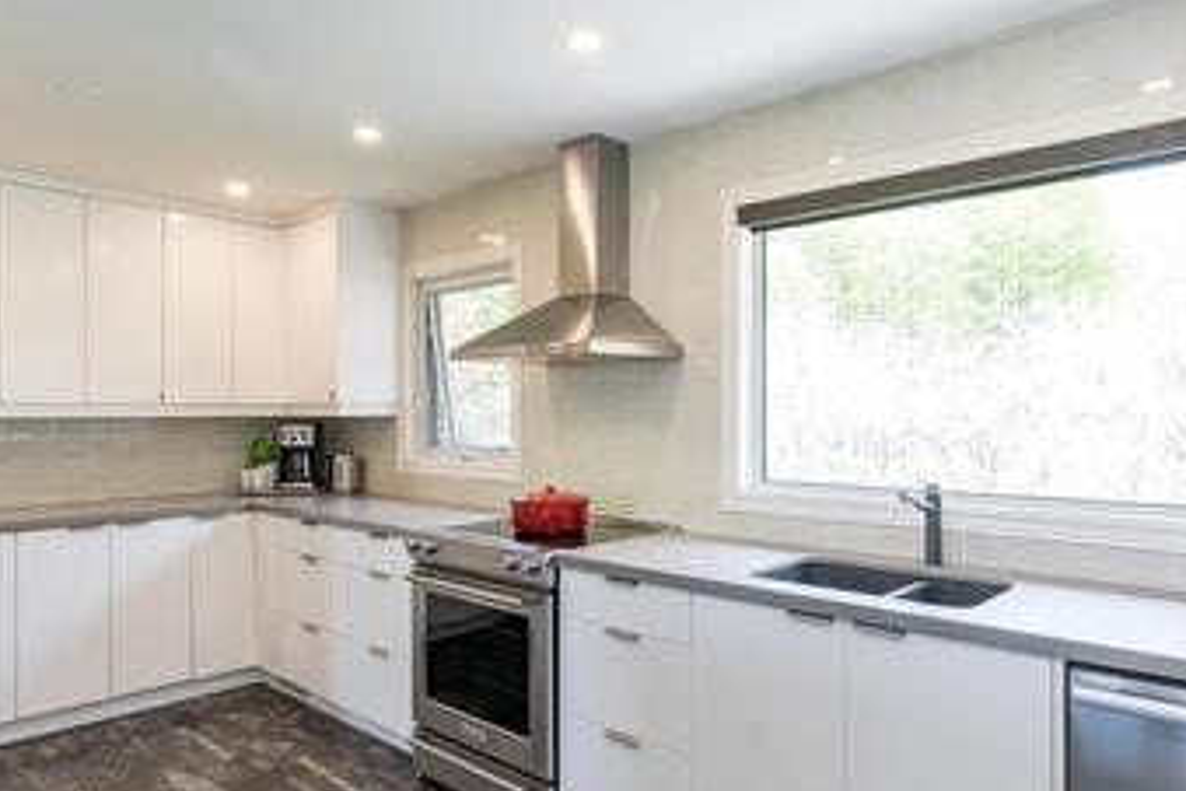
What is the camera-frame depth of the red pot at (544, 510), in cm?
306.4
